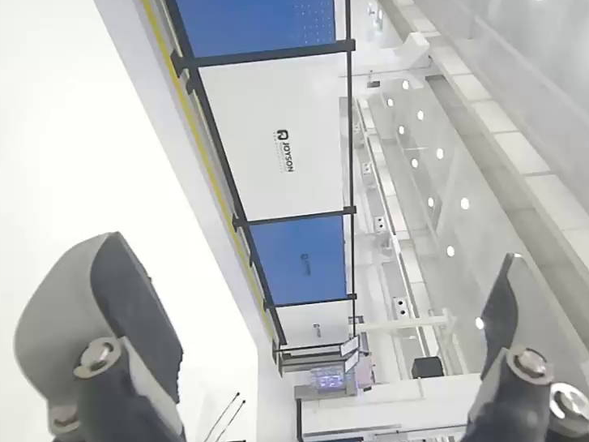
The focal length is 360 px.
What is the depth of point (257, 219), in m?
2.831
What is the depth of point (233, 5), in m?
1.974
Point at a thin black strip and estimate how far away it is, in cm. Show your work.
Position in the image: (305, 53)
Opposite edges: (181, 64), (355, 44)
Size in the image = √((355 − 181)² + (64 − 44)²) = 175 px
Actual size ≈ 102.3 cm
Depth = focal length × actual size / size in the image = 360 × 102.3 / 175 = 210.4 cm
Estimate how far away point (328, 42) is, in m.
2.075
